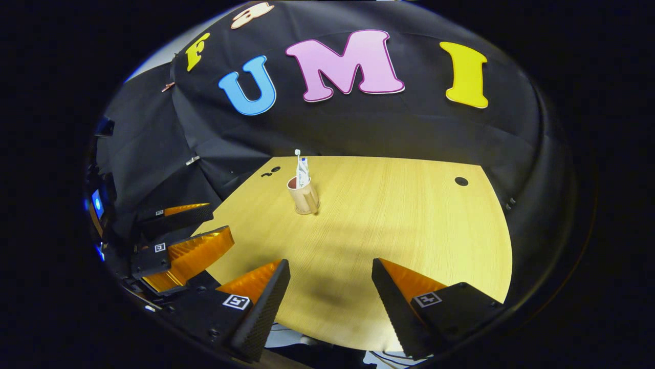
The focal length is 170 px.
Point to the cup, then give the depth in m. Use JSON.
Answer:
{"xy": [304, 196], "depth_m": 0.465}

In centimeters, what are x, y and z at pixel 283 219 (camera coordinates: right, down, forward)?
(-14.8, 11.1, 51.4)

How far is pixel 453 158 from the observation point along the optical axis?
521 millimetres

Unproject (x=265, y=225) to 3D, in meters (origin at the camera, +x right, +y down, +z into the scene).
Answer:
(-0.210, 0.136, 0.506)

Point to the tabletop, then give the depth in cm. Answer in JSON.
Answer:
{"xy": [409, 225], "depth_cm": 37.2}

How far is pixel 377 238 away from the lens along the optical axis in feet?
1.220

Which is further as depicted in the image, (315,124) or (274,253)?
(315,124)

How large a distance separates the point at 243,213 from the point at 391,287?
628 millimetres

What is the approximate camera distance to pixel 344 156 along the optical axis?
0.755 meters

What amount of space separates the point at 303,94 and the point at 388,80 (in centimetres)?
31.8

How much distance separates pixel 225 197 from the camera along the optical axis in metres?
1.059

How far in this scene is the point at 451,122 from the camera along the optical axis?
420mm

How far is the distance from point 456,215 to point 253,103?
0.907 m

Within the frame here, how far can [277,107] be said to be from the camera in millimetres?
608

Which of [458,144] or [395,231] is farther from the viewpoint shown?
[458,144]

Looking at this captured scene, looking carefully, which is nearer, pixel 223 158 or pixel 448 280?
pixel 448 280

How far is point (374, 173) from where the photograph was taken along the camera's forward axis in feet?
1.939

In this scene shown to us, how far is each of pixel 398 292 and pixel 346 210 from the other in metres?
0.400

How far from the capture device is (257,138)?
81.1cm
